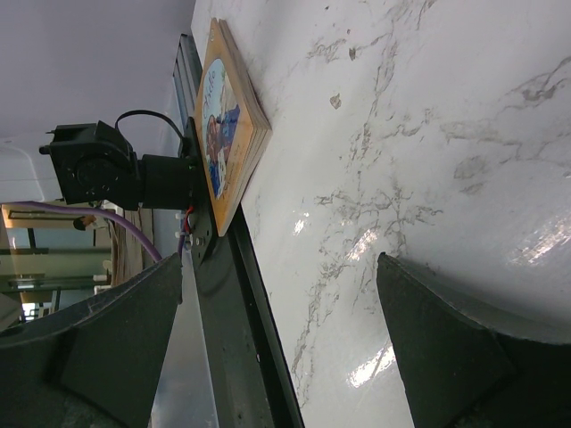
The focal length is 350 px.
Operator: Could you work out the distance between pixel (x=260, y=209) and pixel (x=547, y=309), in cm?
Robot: 20.1 centimetres
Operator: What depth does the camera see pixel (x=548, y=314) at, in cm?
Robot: 9.7 centimetres
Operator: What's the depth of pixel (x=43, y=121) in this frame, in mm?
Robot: 636 millimetres
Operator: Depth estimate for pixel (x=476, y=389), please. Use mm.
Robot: 74 millimetres
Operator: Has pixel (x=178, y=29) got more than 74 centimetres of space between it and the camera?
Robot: nope
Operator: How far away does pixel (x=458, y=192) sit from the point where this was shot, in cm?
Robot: 12.3 centimetres
